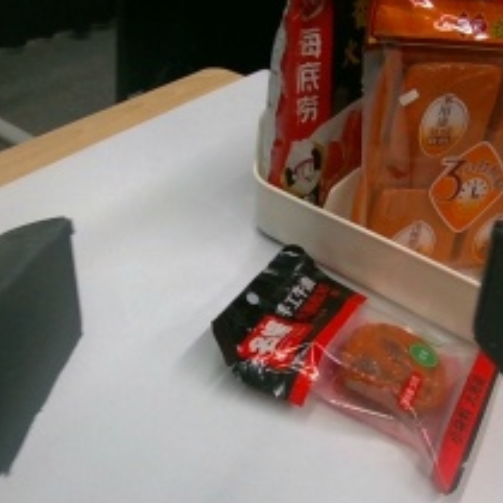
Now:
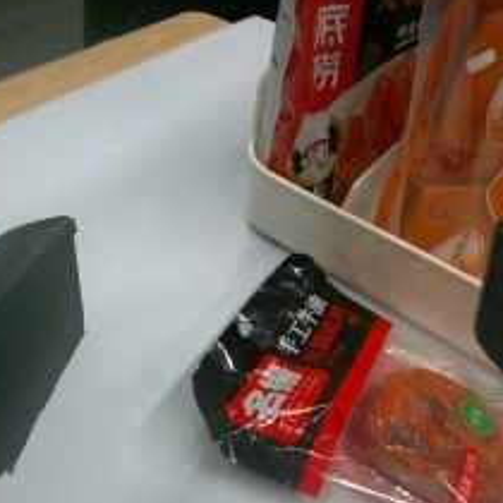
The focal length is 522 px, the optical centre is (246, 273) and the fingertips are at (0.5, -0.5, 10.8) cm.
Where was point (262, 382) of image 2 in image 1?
[263, 332]
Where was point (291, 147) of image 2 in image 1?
[283, 165]
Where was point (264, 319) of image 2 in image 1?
[266, 292]
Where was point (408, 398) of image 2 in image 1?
[371, 342]
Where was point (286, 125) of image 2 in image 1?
[279, 149]
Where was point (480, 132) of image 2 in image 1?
[416, 148]
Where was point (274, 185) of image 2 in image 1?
[273, 195]
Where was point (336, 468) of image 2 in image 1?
[316, 387]
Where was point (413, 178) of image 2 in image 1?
[373, 184]
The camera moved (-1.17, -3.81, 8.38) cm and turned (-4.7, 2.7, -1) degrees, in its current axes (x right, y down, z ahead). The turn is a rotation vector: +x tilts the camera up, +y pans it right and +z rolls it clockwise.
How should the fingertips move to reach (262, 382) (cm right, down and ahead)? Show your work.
In image 1: (263, 332)
Lens distortion: small
With the camera's turn undone = (263, 332) rotated by (4.7, -2.7, 1) degrees = (238, 289)
Shift in y = 289 - 382 = -93 px
Pixels from centre = 289 - 273 = 16 px
Depth = (focal length × move down - pixels from centre × move ahead) / shift = (522 × (-3.81) - 16 × 8.38) / (-93) = (-1988.82 - 134.08) / (-93) = -2122.9 / (-93) = 22.8 cm
Right of the camera = (x - centre x) × depth / focal length = (262 - 246) × 22.8 / 522 = 0.7 cm
Down from the camera = (y - centre y) × depth / focal length = (382 - 273) × 22.8 / 522 = 4.8 cm
Offset = (right, down, depth) - fingertips = (0.7, 4.8, 22.8) - (0.5, -0.5, 10.8) = (0.2, 5.3, 12.0) cm
If I closed now, would that point be between the fingertips? no
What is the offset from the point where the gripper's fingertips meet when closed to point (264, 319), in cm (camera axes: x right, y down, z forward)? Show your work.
In image 1: (266, 292)
Lens distortion: small
With the camera's turn undone = (266, 292) rotated by (4.7, -2.7, 1) degrees = (241, 249)
Shift in y = 249 - 319 = -70 px
Pixels from centre = 249 - 273 = -24 px
Depth = (focal length × move down - pixels from centre × move ahead) / shift = (522 × (-3.81) - (-24) × 8.38) / (-70) = (-1988.82 - (-201.12)) / (-70) = -1787.7 / (-70) = 25.5 cm
Right of the camera = (x - centre x) × depth / focal length = (264 - 246) × 25.5 / 522 = 0.9 cm
Down from the camera = (y - centre y) × depth / focal length = (319 - 273) × 25.5 / 522 = 2.2 cm
Offset = (right, down, depth) - fingertips = (0.9, 2.2, 25.5) - (0.5, -0.5, 10.8) = (0.4, 2.7, 14.7) cm
If I closed now, would that point be between the fingertips? no
